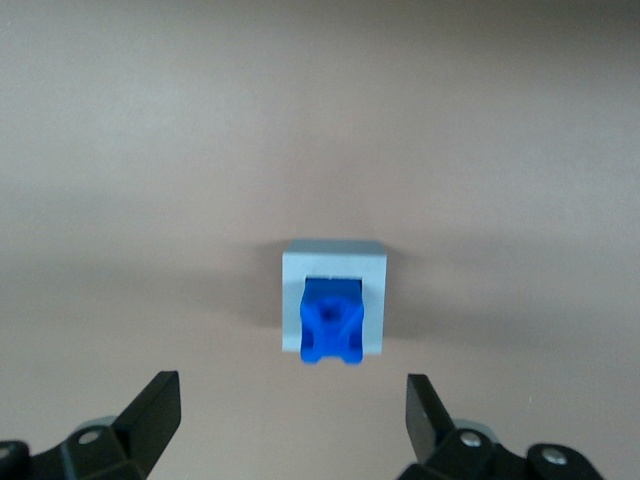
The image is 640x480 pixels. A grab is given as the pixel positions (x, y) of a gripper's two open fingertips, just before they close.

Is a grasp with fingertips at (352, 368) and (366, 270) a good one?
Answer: Yes

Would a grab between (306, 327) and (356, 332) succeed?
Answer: No

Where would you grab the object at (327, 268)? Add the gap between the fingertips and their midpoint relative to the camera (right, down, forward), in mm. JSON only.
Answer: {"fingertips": [[278, 312], [387, 308]], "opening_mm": 89, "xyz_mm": [6, 57, 314]}

